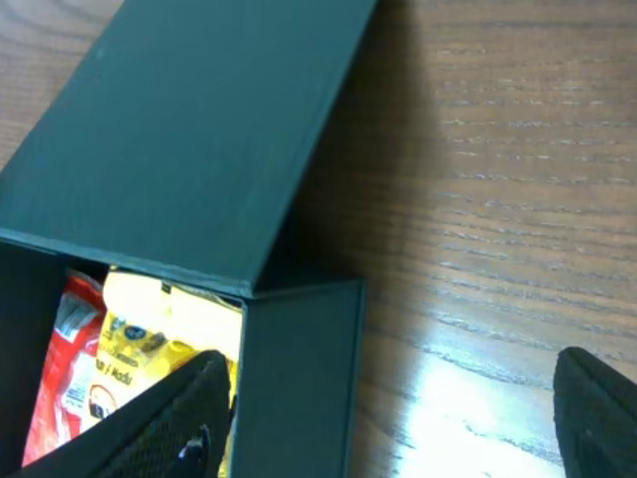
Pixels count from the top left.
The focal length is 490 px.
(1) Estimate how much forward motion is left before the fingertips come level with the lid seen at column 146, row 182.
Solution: 5.0 inches
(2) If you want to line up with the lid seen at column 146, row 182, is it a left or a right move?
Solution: left
